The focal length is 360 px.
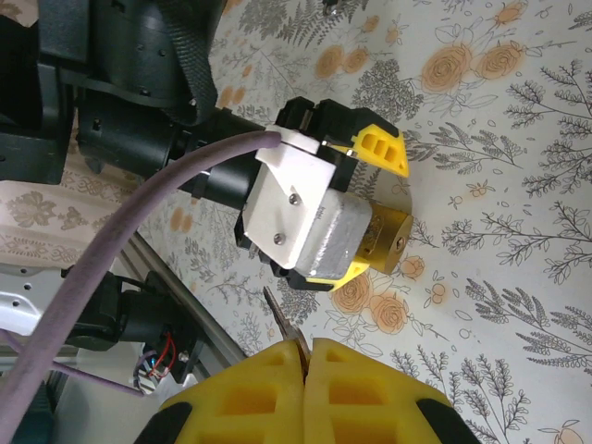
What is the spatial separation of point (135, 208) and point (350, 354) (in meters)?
0.07

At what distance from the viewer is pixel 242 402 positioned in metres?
0.07

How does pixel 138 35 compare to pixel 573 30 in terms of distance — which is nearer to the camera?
pixel 138 35

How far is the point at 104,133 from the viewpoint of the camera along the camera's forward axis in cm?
19.3

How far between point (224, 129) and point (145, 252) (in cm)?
47.8

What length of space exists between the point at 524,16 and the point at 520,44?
0.074 ft

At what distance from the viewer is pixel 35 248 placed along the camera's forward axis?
65.4cm

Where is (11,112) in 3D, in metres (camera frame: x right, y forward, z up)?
(-0.134, 0.166, 0.051)

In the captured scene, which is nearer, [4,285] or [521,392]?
[521,392]

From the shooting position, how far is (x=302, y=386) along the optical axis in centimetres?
6.9

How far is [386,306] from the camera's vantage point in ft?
0.89

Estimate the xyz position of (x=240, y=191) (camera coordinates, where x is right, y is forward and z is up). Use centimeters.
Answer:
(-3.5, 21.7, 1.8)

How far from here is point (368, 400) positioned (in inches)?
2.88

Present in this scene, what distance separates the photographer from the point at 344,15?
1.312 feet

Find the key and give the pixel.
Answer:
[279, 319]

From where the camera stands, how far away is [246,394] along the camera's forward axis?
0.07 meters

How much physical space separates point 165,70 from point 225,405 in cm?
14.9
